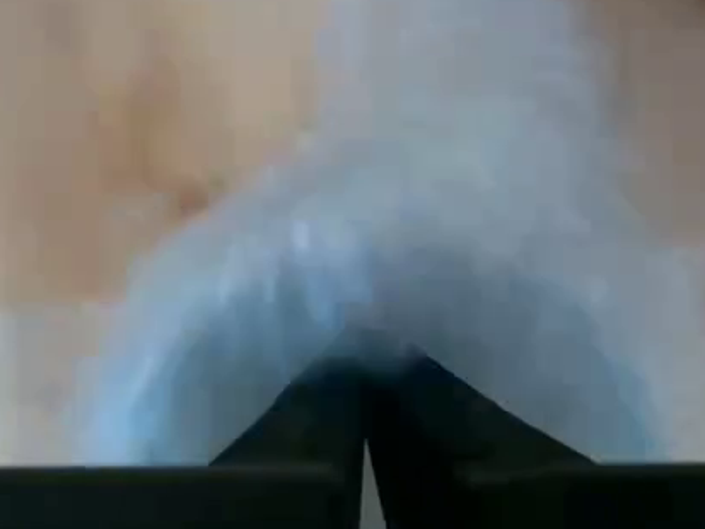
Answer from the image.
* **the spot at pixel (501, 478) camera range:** 5.2 cm.
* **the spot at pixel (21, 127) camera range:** 18.4 cm.
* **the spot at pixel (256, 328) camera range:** 19.3 cm.
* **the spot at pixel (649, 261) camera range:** 19.9 cm.
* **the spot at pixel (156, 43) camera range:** 18.5 cm.
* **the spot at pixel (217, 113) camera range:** 18.8 cm.
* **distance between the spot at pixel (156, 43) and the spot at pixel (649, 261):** 18.8 cm.
